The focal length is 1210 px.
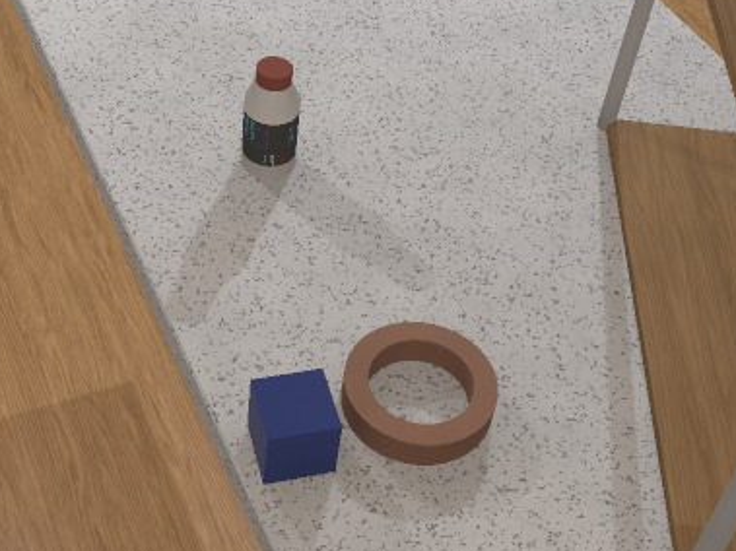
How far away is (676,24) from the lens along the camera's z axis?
49.85 inches

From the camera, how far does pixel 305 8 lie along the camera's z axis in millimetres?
1211

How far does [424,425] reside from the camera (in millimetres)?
838

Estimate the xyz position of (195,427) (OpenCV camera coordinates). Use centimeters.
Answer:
(-27.0, 23.8, 190.9)

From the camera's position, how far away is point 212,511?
5.937 feet

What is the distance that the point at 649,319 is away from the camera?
0.951 metres

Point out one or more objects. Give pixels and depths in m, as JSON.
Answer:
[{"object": "block", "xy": [294, 425], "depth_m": 0.793}, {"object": "bottle", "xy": [270, 121], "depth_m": 0.983}]

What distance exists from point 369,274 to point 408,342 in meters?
0.093

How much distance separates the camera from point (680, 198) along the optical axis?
105.6 centimetres

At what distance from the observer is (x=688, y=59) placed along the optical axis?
122.4cm

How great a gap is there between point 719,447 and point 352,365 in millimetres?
269

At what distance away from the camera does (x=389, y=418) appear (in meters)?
0.839

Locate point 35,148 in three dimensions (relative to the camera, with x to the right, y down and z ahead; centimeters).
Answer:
(-63.5, -24.3, 231.2)
